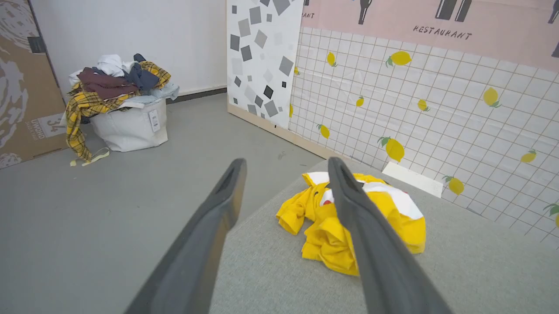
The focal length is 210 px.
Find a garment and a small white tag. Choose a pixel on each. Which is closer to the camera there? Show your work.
Garment: at (329, 244), depth ≈ 27.6 cm
Small white tag: at (154, 118), depth ≈ 108.2 cm
Compare the depths: 27.6 < 108.2
Answer: garment
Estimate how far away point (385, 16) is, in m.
0.772
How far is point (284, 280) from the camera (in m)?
0.266
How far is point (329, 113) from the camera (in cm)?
106.1
